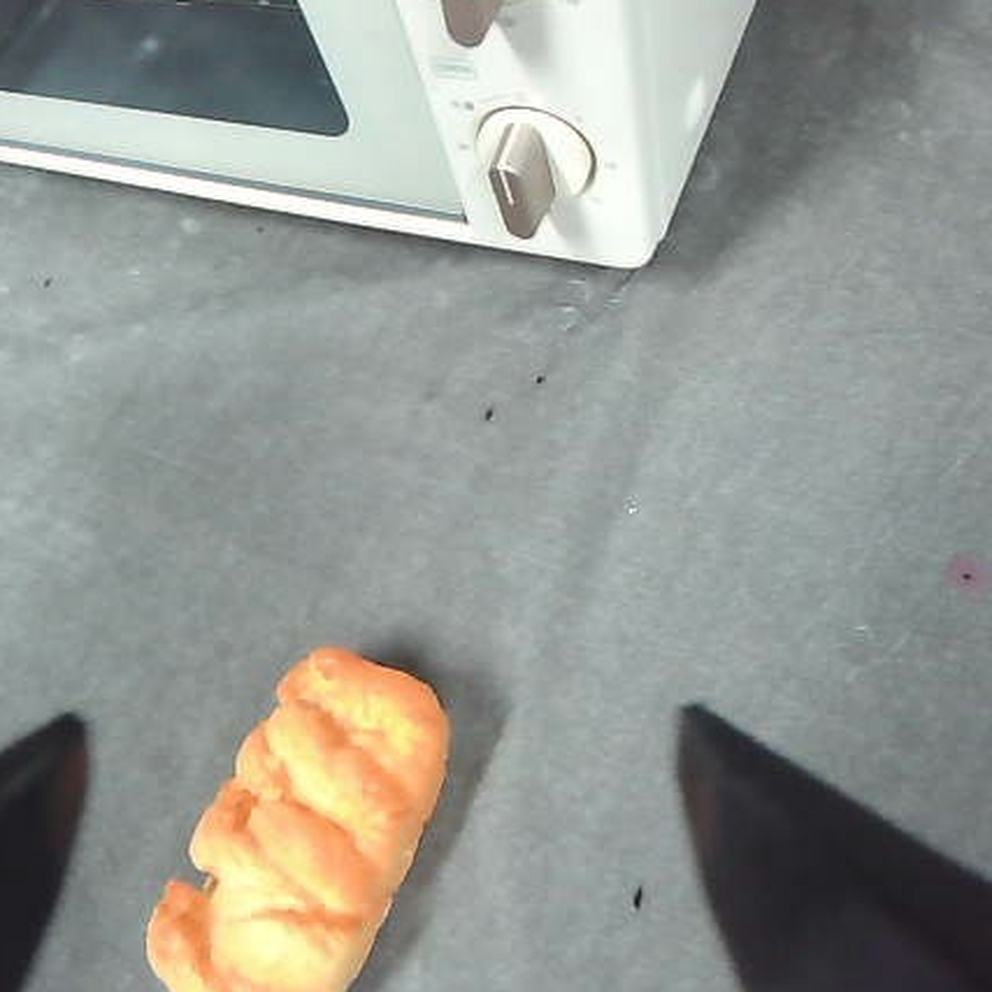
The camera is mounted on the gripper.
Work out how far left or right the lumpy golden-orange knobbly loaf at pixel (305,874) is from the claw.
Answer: Left 2.1 cm
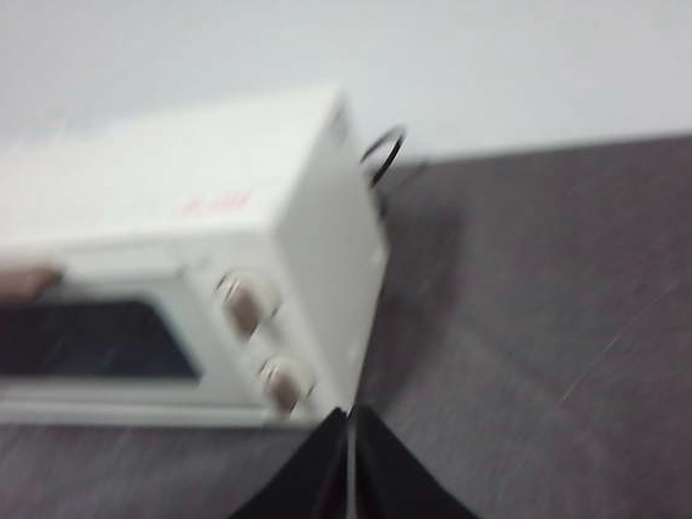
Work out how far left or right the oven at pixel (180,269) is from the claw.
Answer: Left 9.8 cm
